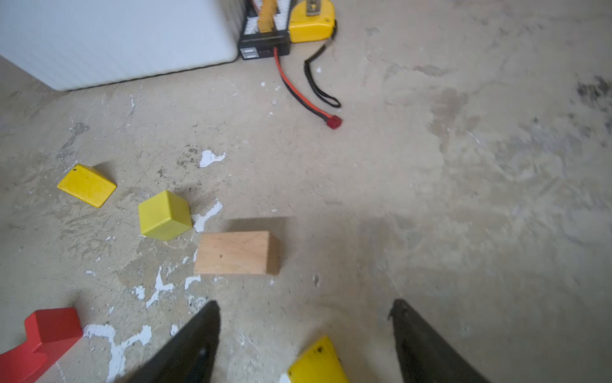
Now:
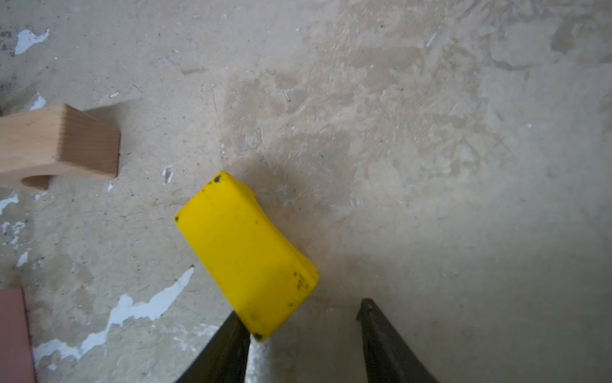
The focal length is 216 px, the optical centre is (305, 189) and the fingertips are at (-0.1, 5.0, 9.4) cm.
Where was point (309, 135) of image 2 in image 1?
[426, 269]
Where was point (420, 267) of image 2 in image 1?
out of view
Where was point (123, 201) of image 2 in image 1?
[282, 296]
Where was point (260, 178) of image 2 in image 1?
[389, 297]
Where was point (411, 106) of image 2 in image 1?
[504, 260]
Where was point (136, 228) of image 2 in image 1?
[293, 319]
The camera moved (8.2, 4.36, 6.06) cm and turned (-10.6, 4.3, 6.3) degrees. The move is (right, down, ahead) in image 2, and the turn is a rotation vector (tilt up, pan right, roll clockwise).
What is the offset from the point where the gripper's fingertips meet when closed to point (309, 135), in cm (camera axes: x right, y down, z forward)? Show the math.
Match in image 1: (426, 269)
Lens distortion: small
Without the rotation = (426, 269) rotated by (10.6, -4.3, -6.3) degrees = (406, 212)
Disparity in x = 406 − 309 = 97 px
Pixels from centre = 406 − 305 = 101 px
Depth = (focal length × move right − pixels from centre × move ahead) ÷ disparity = (216 × 8.2 − 101 × 6.06) ÷ 97 = (1771.2 − 612.06) ÷ 97 = 1159.14 ÷ 97 = 11.9 cm
Right of the camera ≈ 0.2 cm
Down from the camera ≈ -2.8 cm
From the fingertips = (right, down, depth) − fingertips = (0.2, -2.8, 11.9) − (-0.1, 5.0, 9.4) = (0.3, -7.8, 2.5) cm
Between the fingers? no
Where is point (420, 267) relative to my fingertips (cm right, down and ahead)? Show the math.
Match in image 1: out of view, so can't triangulate
Depth ≈ 10.0 cm
Right of the camera ≈ 5.4 cm
Down from the camera ≈ 3.4 cm
From the fingertips = (right, down, depth) − fingertips = (5.4, 3.4, 10.0) − (-0.1, 5.0, 9.4) = (5.5, -1.6, 0.6) cm
Between the fingers? no
